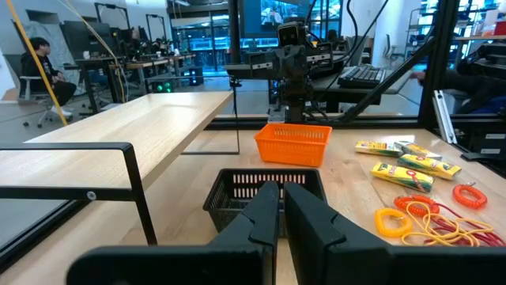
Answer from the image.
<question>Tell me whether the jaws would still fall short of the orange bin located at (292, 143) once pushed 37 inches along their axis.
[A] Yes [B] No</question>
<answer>B</answer>
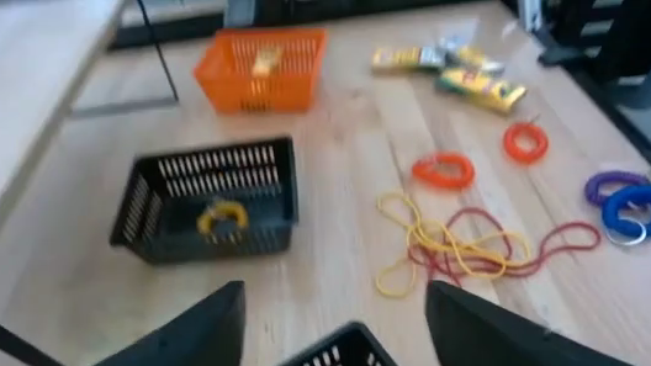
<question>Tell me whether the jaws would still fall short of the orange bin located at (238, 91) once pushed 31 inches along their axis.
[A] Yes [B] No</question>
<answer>B</answer>
